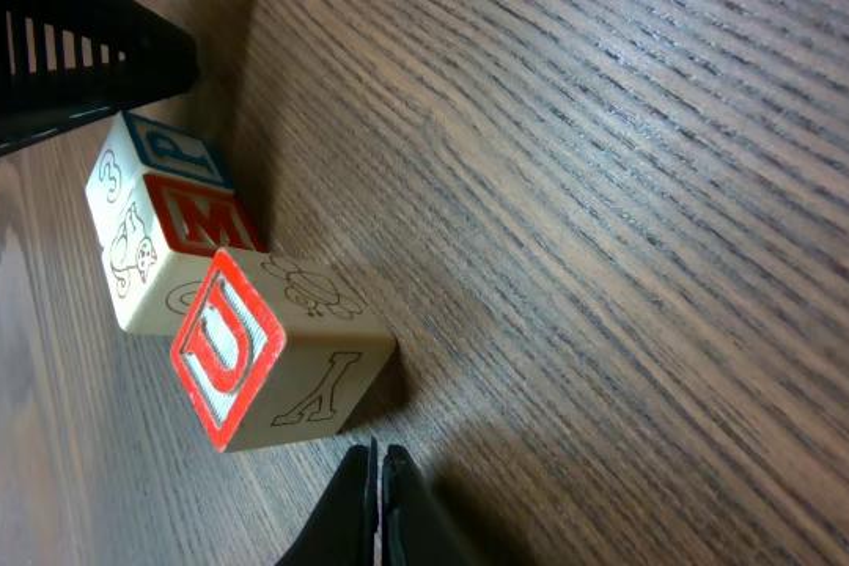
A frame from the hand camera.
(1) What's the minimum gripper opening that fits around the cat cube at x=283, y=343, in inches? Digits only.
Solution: 1.6
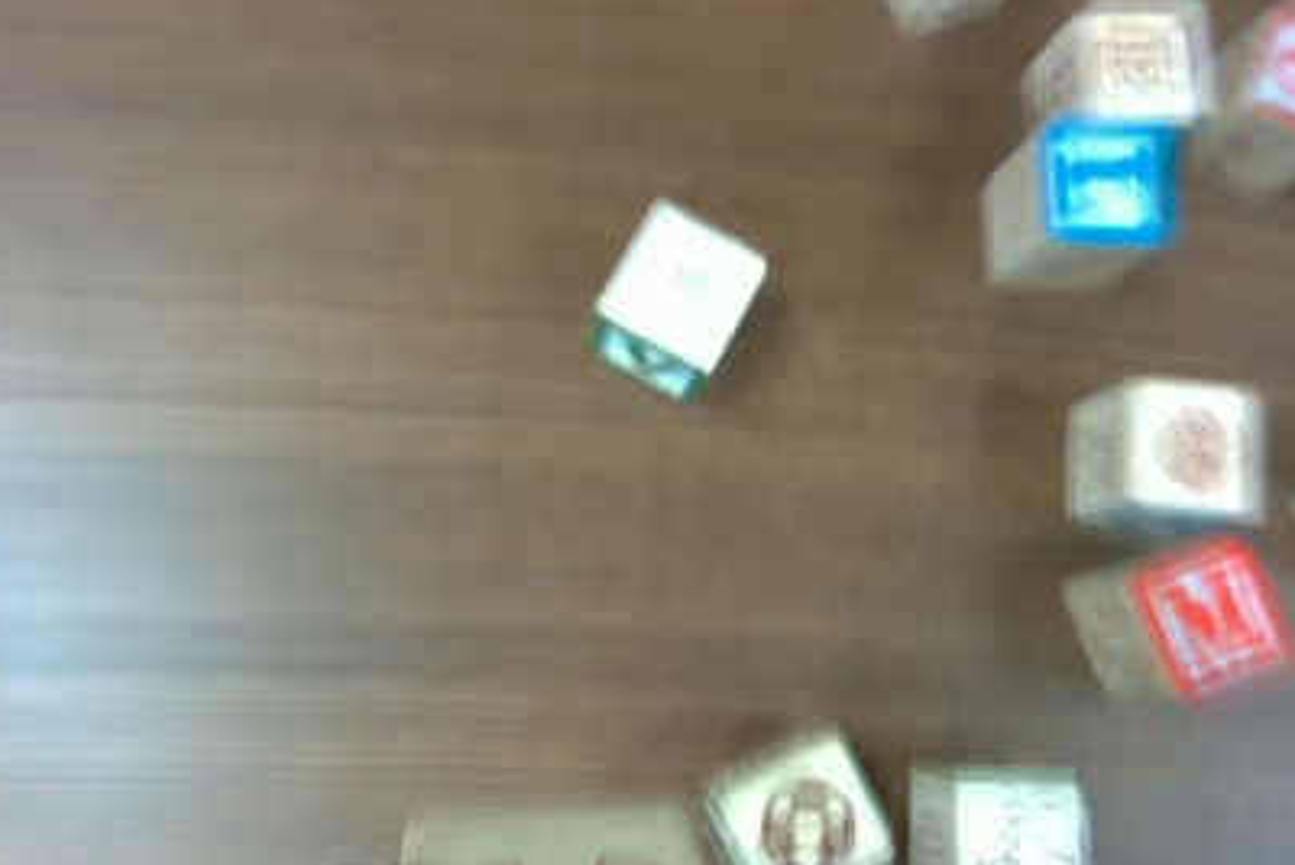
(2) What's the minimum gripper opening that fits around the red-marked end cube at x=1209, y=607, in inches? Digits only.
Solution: 1.3
